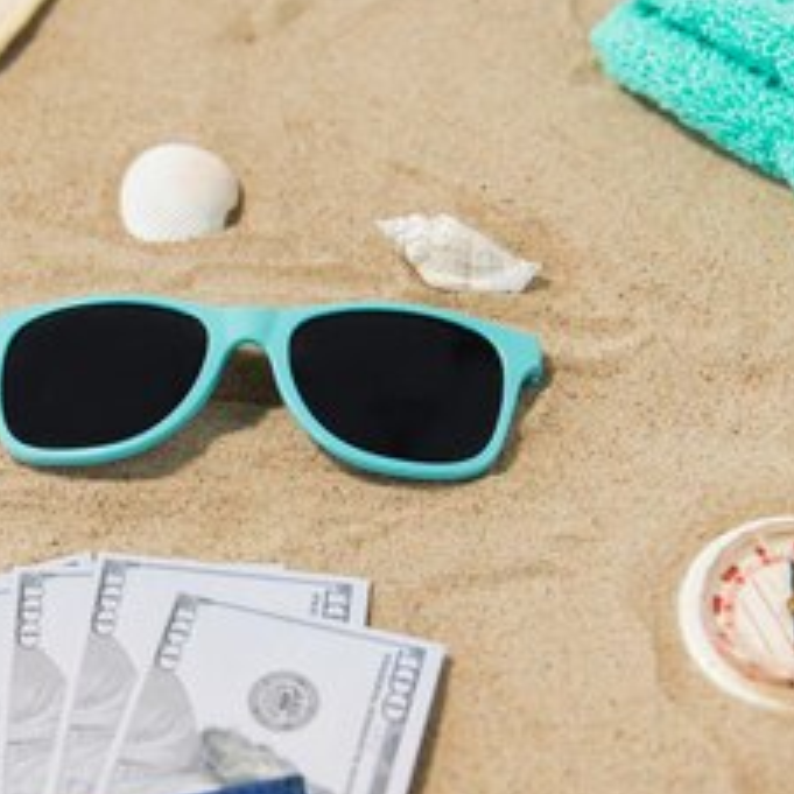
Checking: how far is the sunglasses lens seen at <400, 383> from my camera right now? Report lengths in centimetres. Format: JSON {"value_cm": 67.6}
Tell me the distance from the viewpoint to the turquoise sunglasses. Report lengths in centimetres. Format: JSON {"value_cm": 68.1}
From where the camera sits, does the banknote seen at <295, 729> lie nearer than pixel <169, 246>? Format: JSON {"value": true}
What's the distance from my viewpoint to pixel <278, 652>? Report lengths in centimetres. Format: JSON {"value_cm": 63.7}
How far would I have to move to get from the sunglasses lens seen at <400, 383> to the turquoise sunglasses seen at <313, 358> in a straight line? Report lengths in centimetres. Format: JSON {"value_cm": 2.4}
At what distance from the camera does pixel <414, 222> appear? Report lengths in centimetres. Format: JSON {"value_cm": 71.3}
